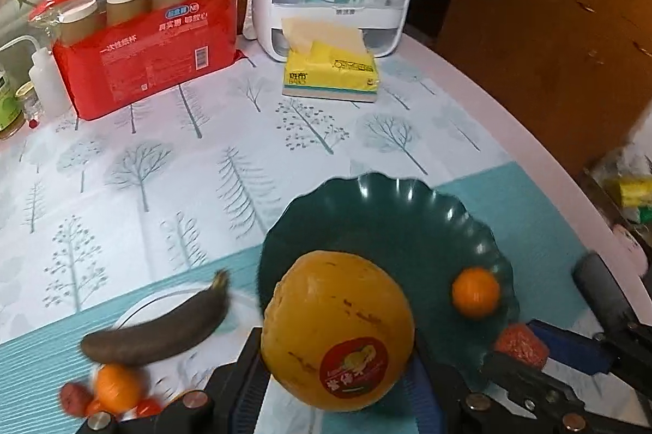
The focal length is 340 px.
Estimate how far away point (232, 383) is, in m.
0.085
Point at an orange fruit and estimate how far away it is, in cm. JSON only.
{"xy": [118, 386], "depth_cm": 19.9}
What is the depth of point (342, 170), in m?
0.380
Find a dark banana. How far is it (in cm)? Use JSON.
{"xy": [159, 329], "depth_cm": 23.2}
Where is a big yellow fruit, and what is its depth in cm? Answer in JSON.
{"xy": [338, 329], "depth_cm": 8.6}
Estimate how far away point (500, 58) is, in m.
1.529
